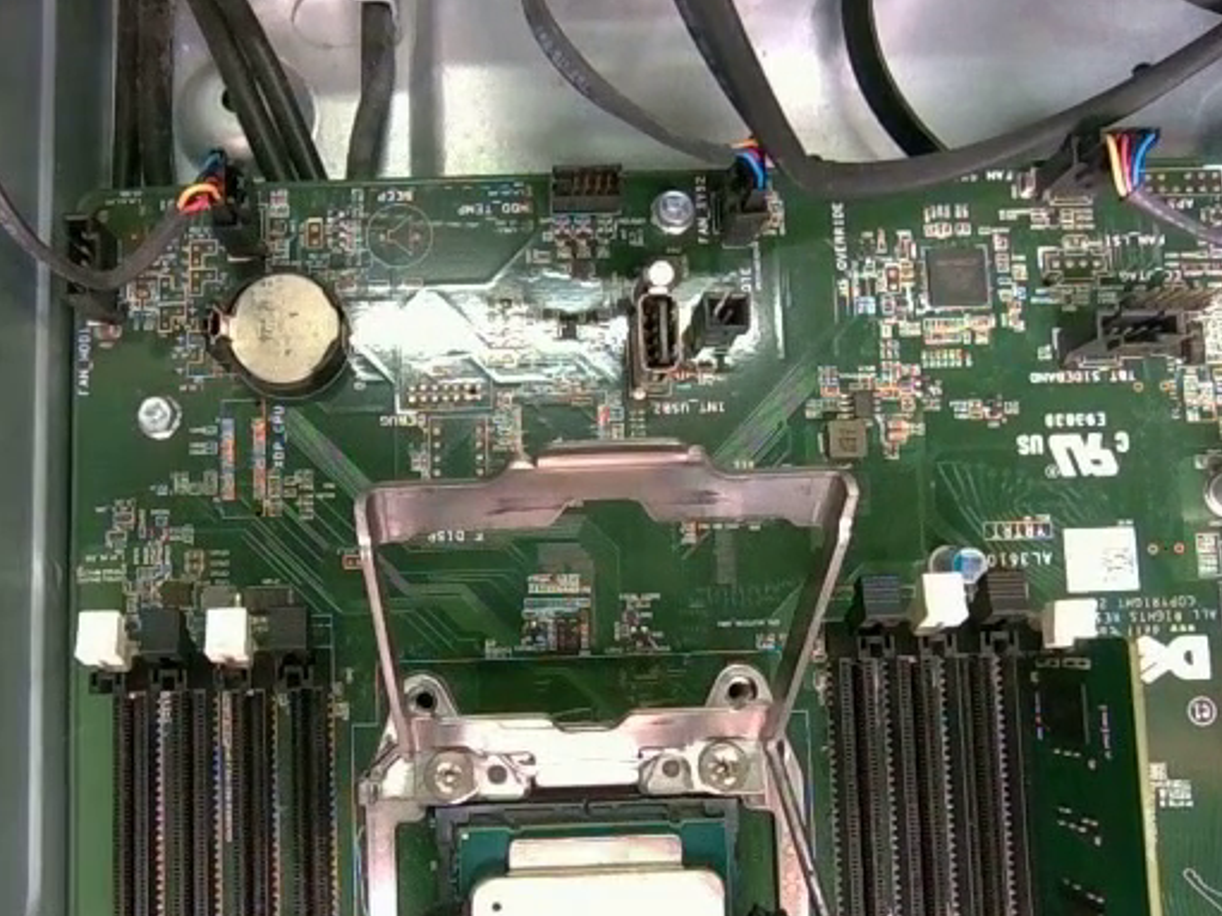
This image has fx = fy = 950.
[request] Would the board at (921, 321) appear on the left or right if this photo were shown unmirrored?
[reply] right
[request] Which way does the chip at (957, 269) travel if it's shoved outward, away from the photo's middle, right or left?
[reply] right
